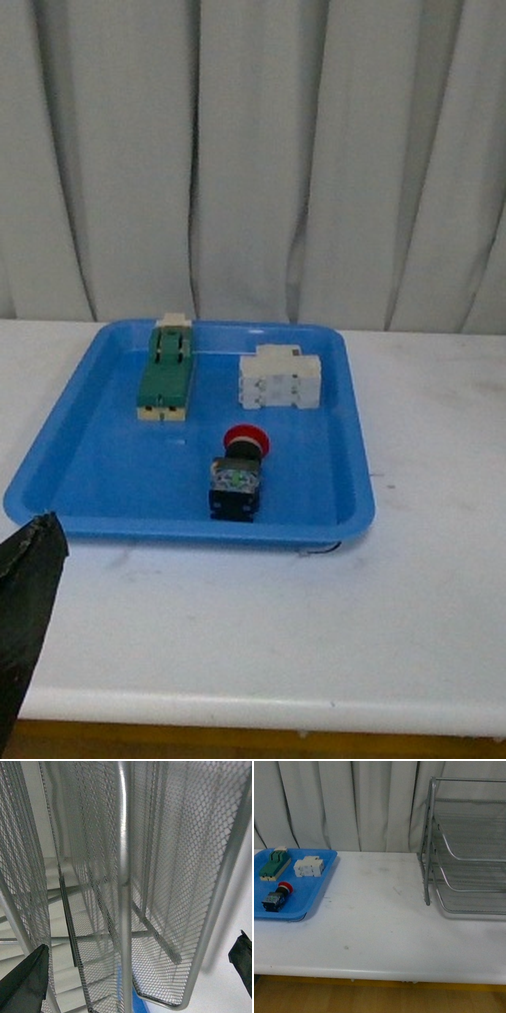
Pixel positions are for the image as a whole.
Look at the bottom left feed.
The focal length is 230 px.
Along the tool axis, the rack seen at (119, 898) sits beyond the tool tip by 0.013m.
